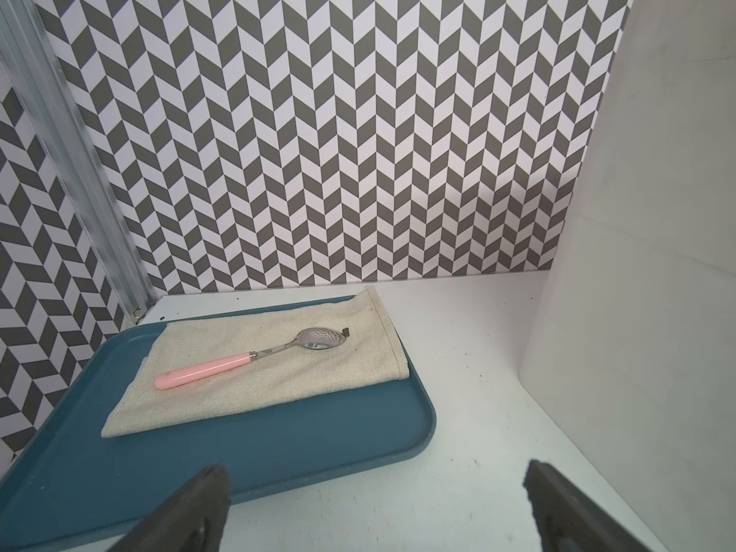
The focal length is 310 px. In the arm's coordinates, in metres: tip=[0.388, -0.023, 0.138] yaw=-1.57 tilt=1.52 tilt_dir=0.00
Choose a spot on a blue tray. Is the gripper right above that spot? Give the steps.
Blue tray: at (80, 485)
Where the gripper would land: below the image
Offset right in the image ≈ -0.210 m
Offset up in the image ≈ 0.074 m
Image right, in the arm's axes = (cos(yaw), sin(yaw)) = (cos(-1.57), sin(-1.57)) = (0.001, -1.000)
Image up, in the arm's axes = (-sin(yaw), cos(yaw)) = (1.000, 0.001)
Move = offset right * image right + offset up * image up = -0.210 * (0.001, -1.000) + 0.074 * (1.000, 0.001) = (0.074, 0.210) m
Goal = tip + move = (0.388, -0.023) + (0.074, 0.210) = (0.462, 0.187) m
Distance to move = sqrt(0.074^2 + 0.210^2) = 0.223 m
Lined up (within 0.02 m)? 0.223 >= 0.02, so no
